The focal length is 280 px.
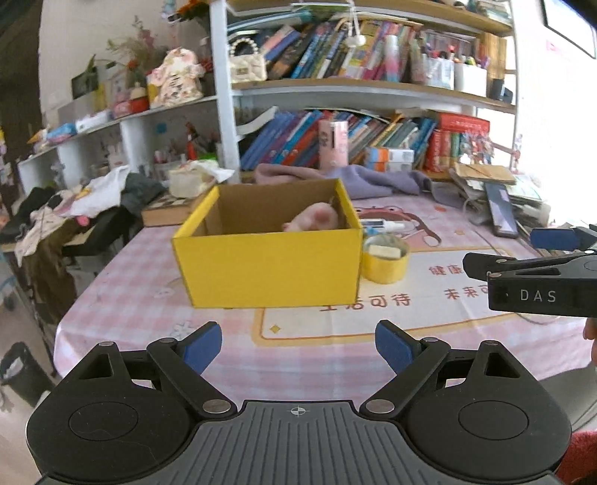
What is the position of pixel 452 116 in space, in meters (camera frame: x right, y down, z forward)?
(0.507, -0.470, 0.741)

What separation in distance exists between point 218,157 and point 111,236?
0.409 metres

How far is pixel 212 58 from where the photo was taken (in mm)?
649

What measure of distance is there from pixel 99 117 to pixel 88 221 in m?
0.457

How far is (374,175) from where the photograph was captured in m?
0.712

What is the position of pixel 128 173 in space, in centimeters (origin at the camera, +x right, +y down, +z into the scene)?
(-53.6, -26.3, 72.2)

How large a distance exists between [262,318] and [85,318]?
30.8cm

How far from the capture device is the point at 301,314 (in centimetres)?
36.7

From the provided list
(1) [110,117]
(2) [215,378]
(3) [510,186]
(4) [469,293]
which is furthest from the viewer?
(1) [110,117]

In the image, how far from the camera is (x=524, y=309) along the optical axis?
0.345ft

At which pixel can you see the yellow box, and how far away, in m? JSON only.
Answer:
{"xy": [269, 257], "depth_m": 0.339}

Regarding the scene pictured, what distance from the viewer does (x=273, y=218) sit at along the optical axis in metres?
0.526

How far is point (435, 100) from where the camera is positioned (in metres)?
0.820

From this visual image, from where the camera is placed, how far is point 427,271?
1.419ft

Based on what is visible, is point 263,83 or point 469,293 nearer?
point 469,293

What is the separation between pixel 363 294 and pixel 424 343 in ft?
0.993

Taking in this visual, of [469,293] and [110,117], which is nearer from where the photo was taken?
[469,293]

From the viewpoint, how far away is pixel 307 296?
14.56 inches
